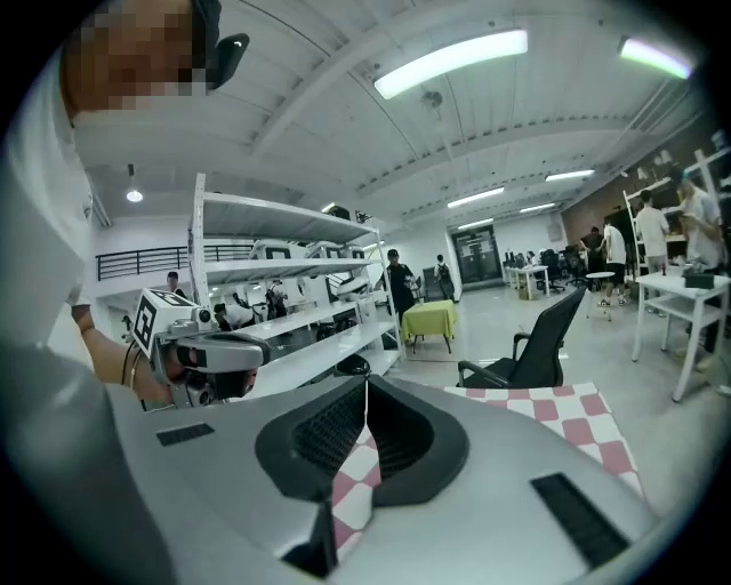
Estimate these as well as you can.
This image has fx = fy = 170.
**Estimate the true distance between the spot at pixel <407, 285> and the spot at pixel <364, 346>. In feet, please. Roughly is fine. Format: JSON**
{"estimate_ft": 4}

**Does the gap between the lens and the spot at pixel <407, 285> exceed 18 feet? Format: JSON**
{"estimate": false}

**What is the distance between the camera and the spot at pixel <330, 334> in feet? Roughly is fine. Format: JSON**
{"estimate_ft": 8}

